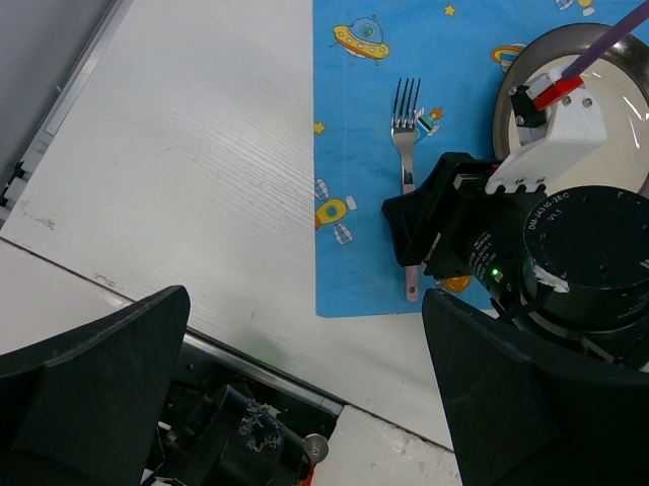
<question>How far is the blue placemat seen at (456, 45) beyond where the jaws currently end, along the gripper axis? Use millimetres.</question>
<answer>327 millimetres</answer>
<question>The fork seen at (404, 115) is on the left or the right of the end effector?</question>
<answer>Right</answer>
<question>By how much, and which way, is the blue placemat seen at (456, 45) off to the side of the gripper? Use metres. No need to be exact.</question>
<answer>Right: 0.14 metres</answer>
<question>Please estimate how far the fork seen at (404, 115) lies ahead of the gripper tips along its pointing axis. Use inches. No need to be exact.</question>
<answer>10 inches</answer>
